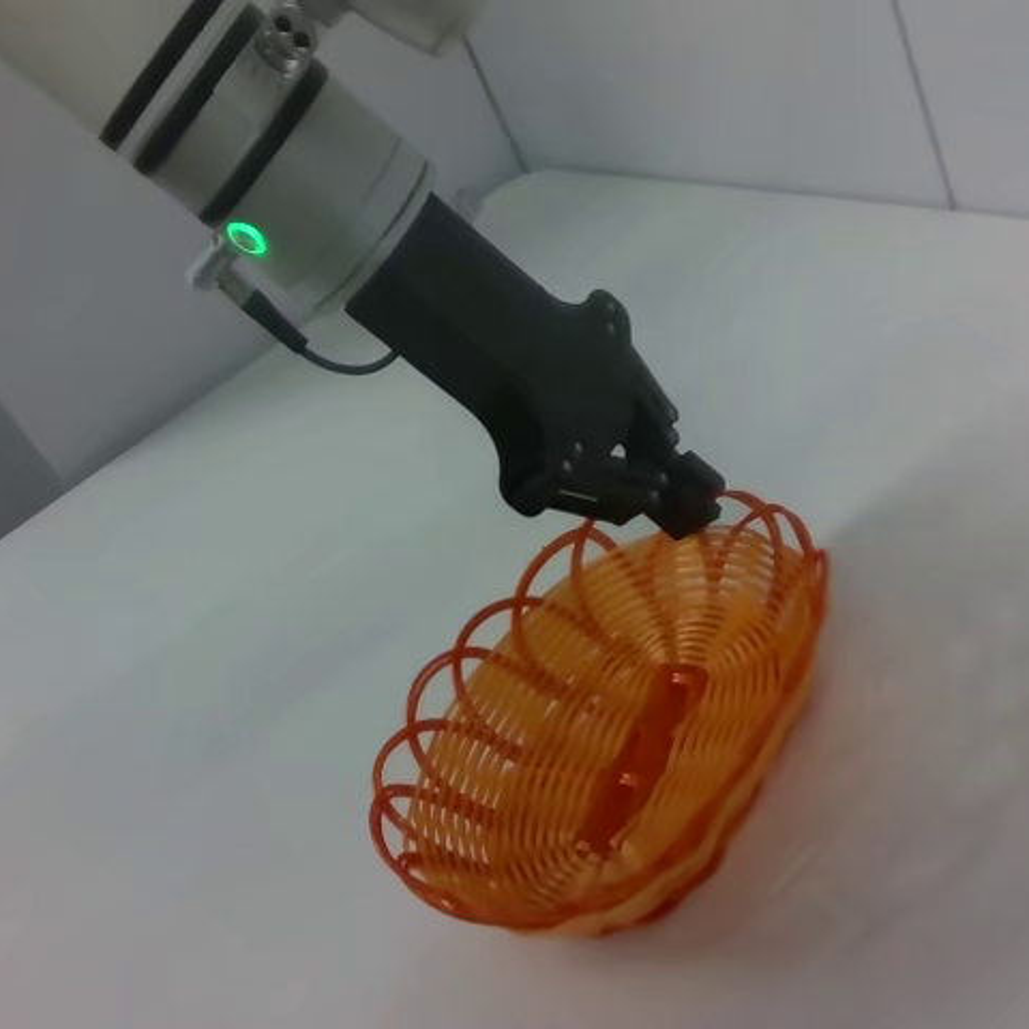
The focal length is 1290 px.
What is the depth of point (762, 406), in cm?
55.9
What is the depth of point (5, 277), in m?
0.826
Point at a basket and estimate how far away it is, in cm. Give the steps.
Location: (622, 740)
Endpoints: (482, 925), (700, 532)
Span in the image = sqrt((700 - 482)^2 + (925 - 532)^2) = 449 px
Physical span ≈ 15.2 cm
Distance from the camera = focal length * physical span / span in the image = 1290 * 15.2 / 449 = 43.7 cm
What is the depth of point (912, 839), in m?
0.358
